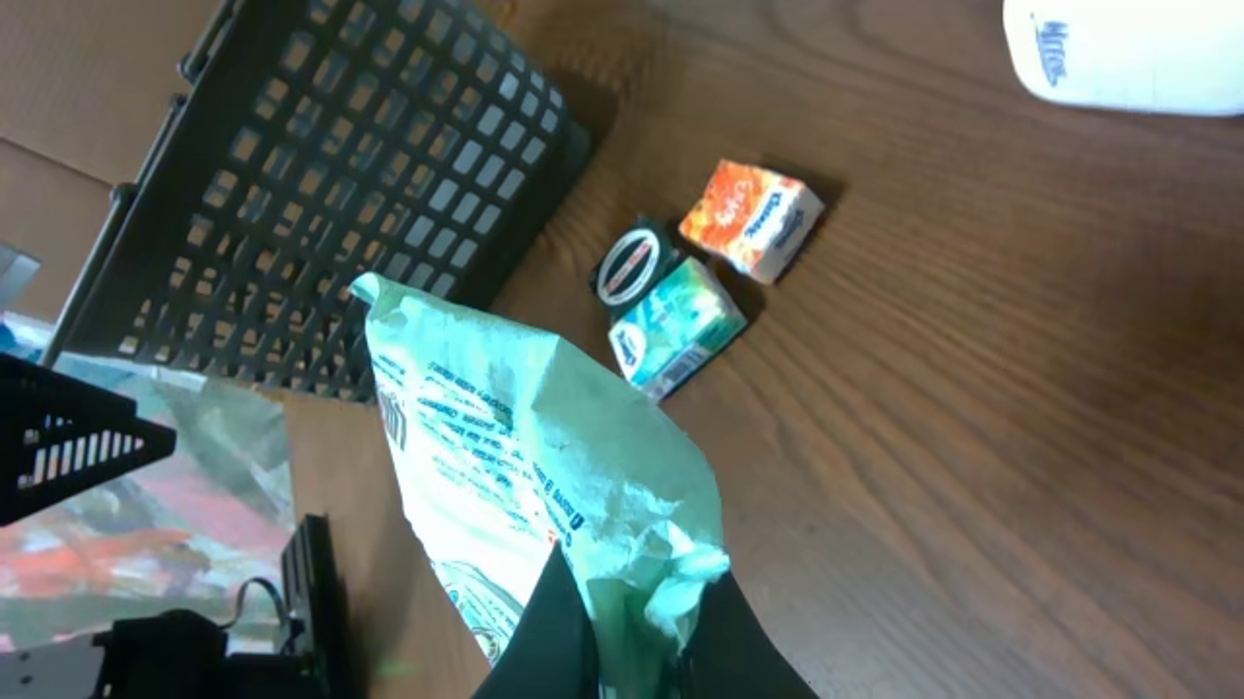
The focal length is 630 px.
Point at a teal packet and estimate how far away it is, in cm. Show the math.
Location: (681, 327)
Endpoints: (644, 297), (703, 365)
Size in the image = √((703 − 644)² + (365 − 297)²) = 90 px
True size ≈ 5.5 cm
Distance = focal length × true size ÷ size in the image = 630 × 5.5 ÷ 90 = 38.5 cm
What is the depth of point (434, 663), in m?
0.450
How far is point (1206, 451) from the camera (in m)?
0.202
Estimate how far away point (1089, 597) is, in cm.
20.9
